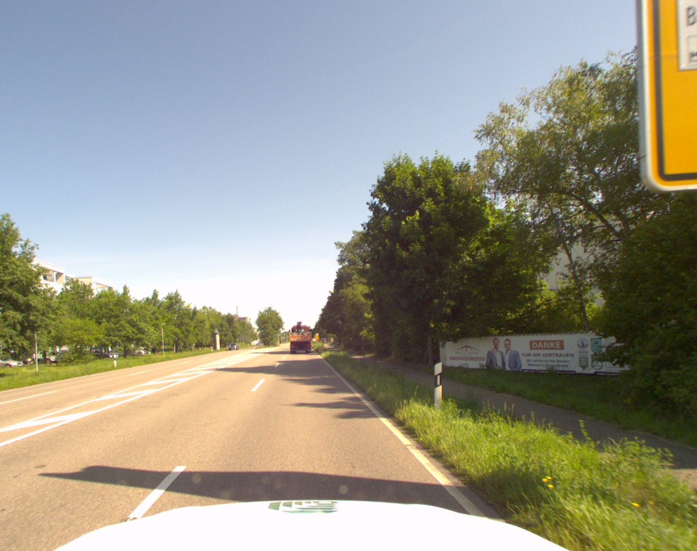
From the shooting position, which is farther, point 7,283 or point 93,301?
point 93,301

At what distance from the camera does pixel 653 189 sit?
345 centimetres

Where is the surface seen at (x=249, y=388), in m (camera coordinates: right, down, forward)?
(-3.19, 3.53, 12.97)

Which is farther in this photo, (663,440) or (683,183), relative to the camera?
(663,440)

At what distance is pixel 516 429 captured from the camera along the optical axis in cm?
613

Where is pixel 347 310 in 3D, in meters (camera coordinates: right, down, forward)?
(-0.38, 3.77, 45.70)

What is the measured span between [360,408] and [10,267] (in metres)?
28.5

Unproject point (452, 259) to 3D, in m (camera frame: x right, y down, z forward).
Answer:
(4.50, -0.60, 20.43)

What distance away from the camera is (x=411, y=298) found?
2043 centimetres

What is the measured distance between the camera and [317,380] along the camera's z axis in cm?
1538

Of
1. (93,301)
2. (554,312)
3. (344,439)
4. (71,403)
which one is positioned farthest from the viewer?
(93,301)

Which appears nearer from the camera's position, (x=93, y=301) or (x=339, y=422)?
(x=339, y=422)

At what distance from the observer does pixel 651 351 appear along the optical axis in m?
9.03

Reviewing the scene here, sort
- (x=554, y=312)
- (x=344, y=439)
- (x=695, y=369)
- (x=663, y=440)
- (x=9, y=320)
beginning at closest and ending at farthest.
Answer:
(x=344, y=439)
(x=663, y=440)
(x=695, y=369)
(x=554, y=312)
(x=9, y=320)

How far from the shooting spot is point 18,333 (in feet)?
85.8

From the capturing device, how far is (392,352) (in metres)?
29.5

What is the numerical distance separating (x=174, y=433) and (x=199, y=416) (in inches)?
63.7

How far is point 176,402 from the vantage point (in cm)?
996

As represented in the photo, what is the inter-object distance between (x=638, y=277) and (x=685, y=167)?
7.04 metres

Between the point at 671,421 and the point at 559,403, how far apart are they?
9.72 ft

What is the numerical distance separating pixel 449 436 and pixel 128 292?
60.3m

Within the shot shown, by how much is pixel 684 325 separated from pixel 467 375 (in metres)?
8.14

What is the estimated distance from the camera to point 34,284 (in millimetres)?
27182
